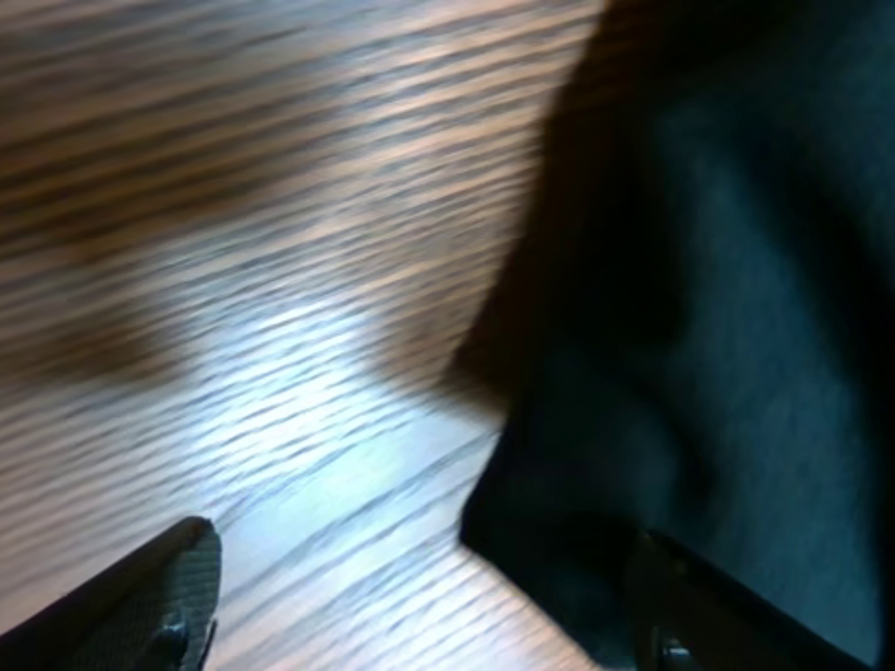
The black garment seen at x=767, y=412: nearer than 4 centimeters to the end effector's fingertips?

nope

